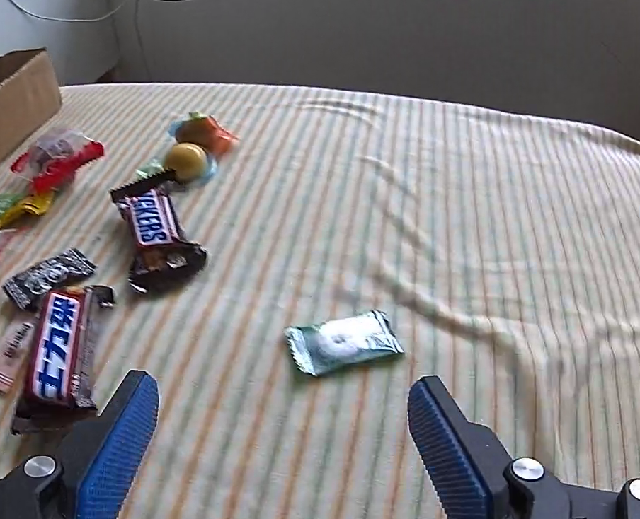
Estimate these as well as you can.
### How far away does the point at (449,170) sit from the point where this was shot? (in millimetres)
Roughly 277 millimetres

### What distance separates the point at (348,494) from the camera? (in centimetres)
Roughly 14.0 centimetres

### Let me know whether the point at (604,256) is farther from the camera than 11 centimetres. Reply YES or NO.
YES

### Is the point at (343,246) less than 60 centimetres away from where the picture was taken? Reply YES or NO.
YES

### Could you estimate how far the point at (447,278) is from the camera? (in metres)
Roughly 0.213 metres

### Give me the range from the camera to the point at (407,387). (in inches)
Roughly 6.7 inches

